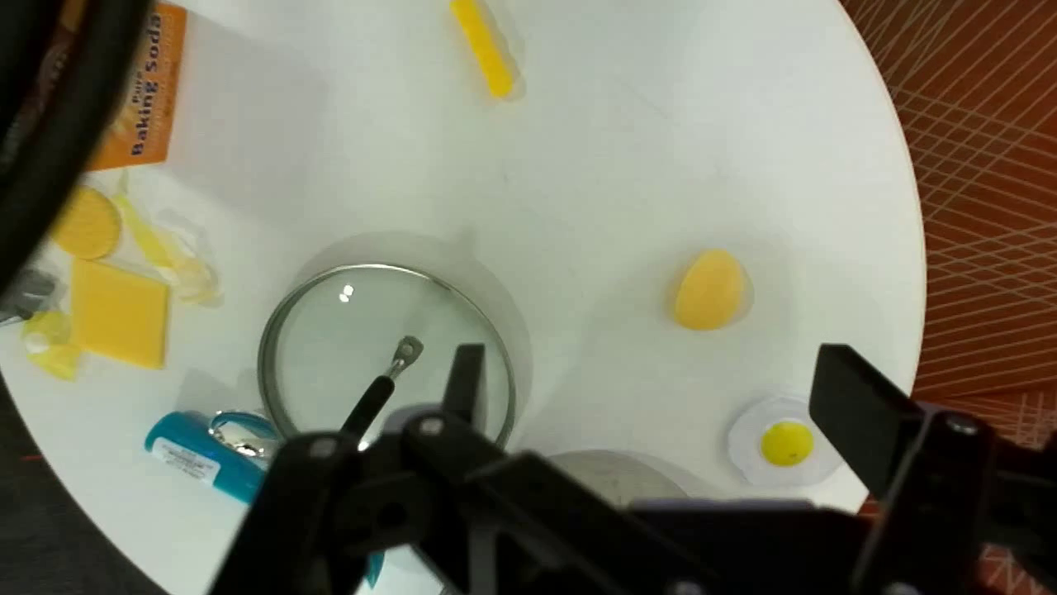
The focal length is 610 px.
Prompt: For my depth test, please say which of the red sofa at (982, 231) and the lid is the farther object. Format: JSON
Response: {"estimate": "red sofa"}

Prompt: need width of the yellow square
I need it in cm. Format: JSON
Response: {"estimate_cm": 6.6}

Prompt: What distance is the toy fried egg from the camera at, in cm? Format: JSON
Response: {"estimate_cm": 37.8}

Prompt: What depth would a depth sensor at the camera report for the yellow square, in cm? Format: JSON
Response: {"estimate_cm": 40.7}

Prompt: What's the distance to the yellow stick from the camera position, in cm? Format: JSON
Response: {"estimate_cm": 32.5}

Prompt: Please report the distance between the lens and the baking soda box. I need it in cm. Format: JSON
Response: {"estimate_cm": 33.1}

